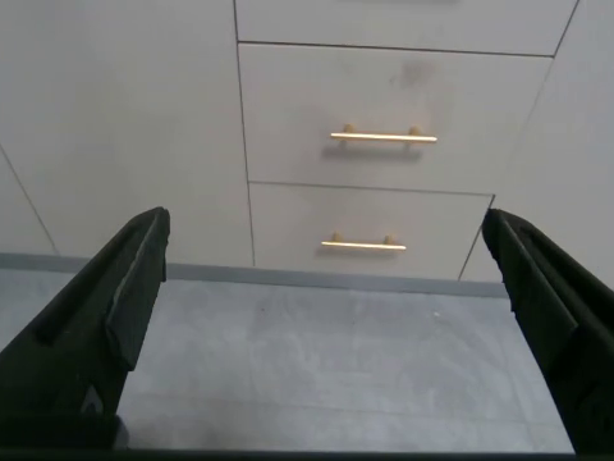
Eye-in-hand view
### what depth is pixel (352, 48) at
Roughly 0.505 meters from the viewpoint.

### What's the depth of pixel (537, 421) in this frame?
Roughly 0.712 meters.

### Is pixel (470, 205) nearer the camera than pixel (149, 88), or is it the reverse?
Pixel (149, 88) is closer to the camera.

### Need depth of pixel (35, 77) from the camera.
That's 0.541 meters.

